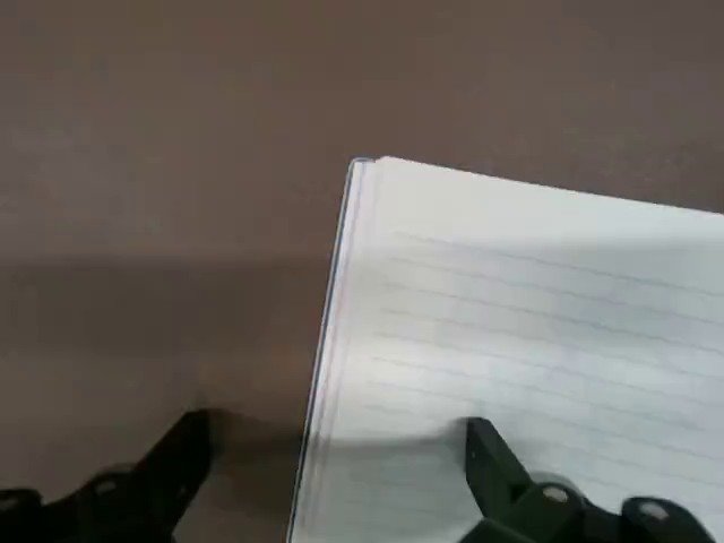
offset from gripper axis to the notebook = 0.067 m right, then 0.042 m up
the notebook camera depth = 0.135 m
